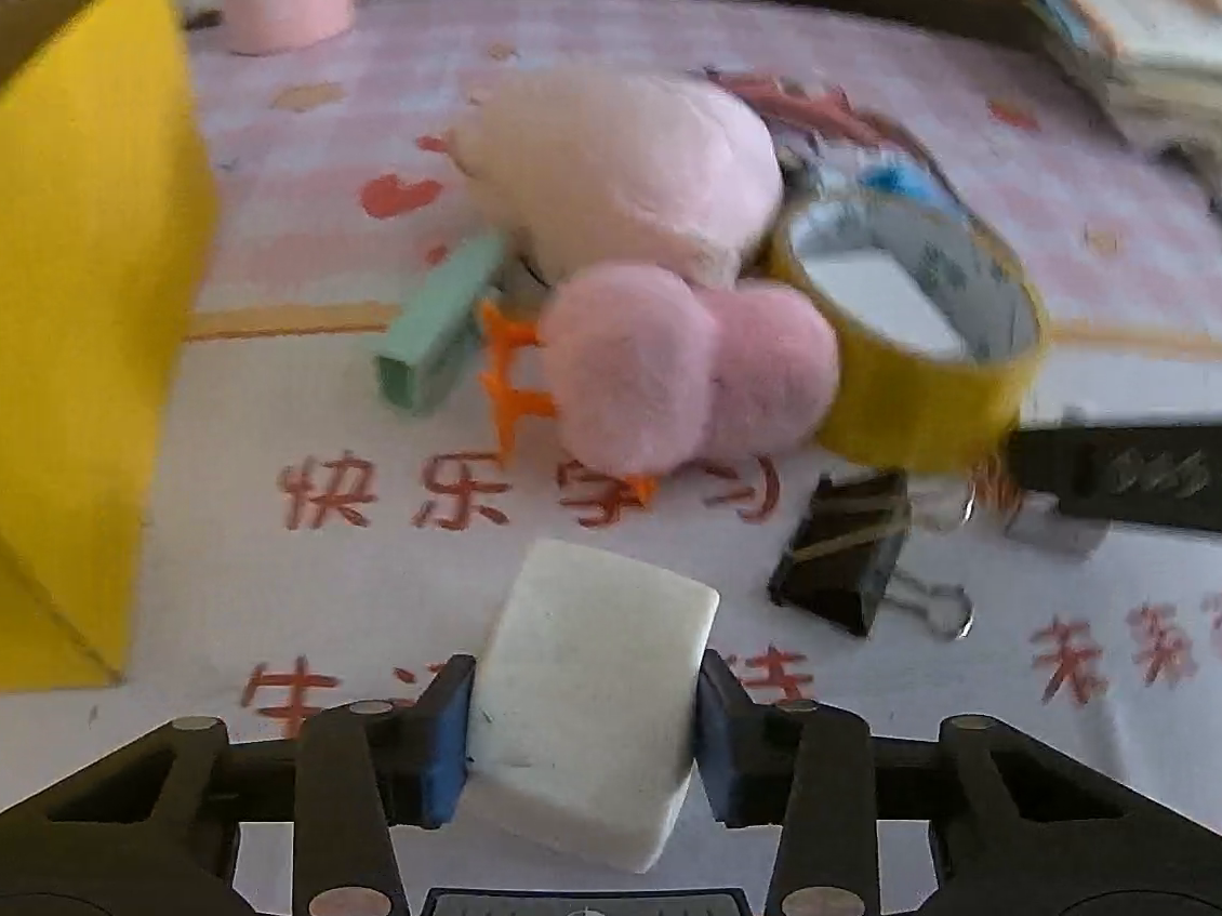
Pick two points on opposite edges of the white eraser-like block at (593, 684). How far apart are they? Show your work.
True size ≈ 5.3 cm
Edges: (548, 845), (630, 559)
Size in the image = √((630 - 548)² + (845 - 559)²) = 298 px
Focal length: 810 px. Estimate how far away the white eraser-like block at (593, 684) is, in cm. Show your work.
Depth = focal length · true size / size in the image = 810 · 5.3 / 298 = 14.4 cm
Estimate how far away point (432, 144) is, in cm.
33.7
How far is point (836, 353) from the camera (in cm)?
19.9
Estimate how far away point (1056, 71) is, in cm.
47.7
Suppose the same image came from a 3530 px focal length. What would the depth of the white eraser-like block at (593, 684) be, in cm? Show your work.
Depth = focal length · true size / size in the image = 3530 · 5.3 / 298 = 62.8 cm
